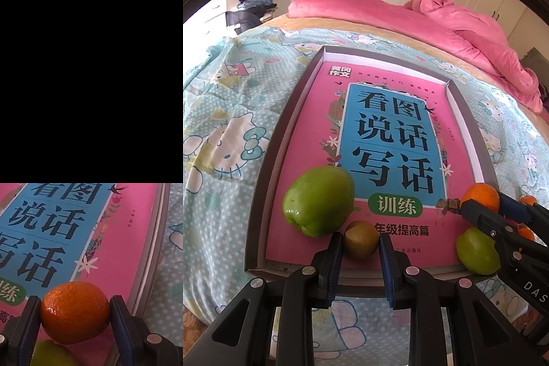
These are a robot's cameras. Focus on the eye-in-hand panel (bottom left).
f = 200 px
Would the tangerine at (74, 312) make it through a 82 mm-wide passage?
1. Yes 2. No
1
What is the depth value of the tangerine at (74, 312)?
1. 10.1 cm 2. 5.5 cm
1
